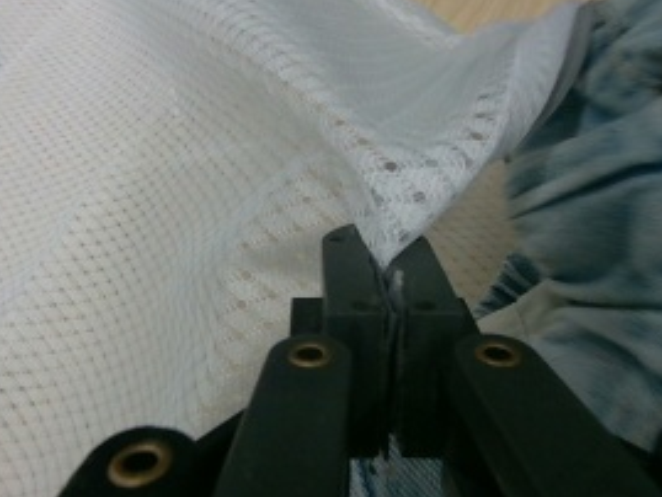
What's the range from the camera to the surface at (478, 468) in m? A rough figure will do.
Looks like 0.06 meters.

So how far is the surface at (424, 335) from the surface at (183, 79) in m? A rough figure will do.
Roughly 0.27 meters.

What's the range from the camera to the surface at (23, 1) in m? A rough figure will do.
The camera is 0.36 meters from the surface at (23, 1).

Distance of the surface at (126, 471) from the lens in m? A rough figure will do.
Estimated at 0.06 meters.

